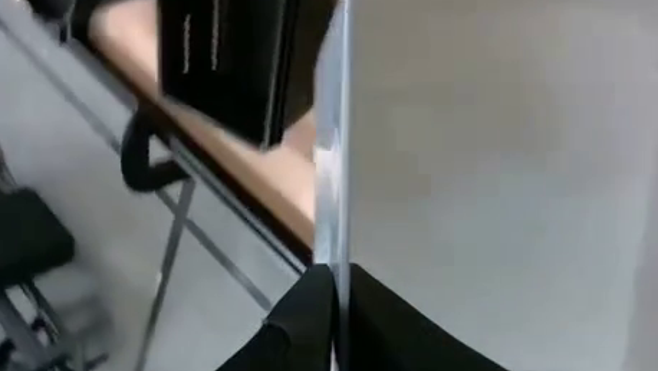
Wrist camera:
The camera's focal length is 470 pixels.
Q: Report the depth value at point (32,39).
[A] 248 centimetres
[B] 439 centimetres
[C] 1374 centimetres
[D] 777 centimetres
A: [A]
Q: what is distance of point (40,51) to the camera
[A] 128 centimetres
[B] 246 centimetres
[C] 66 centimetres
[D] 474 centimetres
A: [B]
Q: How far does point (135,220) lie from the point of view of this shot?
[A] 1056 centimetres
[B] 512 centimetres
[C] 248 centimetres
A: [C]
Q: If I'm looking through this camera, how far away is point (256,22)?
[A] 34 centimetres
[B] 61 centimetres
[C] 19 centimetres
A: [A]
Q: Find how much deeper point (321,12) is than point (503,38) in this image.
[A] 9 centimetres
[B] 5 centimetres
[C] 2 centimetres
A: [A]
Q: From the camera's point of view, is point (124,209) more than 400 centimetres away?
[A] No
[B] Yes
A: [A]
Q: Point (503,38) from point (256,22), distance?
[A] 40 centimetres
[B] 19 centimetres
A: [B]
